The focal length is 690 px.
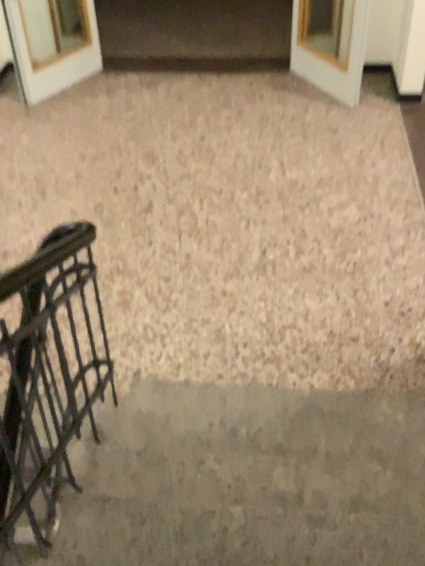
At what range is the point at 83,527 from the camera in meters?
2.19

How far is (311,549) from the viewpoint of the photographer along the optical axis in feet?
6.80

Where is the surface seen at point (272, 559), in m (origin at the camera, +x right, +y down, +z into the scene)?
(0.17, 0.80, 2.02)

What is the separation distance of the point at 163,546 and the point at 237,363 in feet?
4.92

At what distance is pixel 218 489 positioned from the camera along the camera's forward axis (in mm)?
2417

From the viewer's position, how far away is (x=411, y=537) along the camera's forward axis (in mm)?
2152

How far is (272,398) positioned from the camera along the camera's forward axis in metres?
3.14

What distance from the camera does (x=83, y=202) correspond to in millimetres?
4682

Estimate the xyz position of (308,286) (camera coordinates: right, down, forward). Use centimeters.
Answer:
(55, 2, 398)

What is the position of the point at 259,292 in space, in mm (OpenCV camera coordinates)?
(271, 56, 3959)

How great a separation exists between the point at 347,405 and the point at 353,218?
5.67 ft

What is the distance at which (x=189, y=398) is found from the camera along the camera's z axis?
3.12m

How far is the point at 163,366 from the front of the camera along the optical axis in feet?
11.4

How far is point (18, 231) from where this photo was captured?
14.5 feet

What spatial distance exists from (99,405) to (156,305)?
101 centimetres

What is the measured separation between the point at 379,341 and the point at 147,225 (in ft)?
5.55

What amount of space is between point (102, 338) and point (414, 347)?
179cm
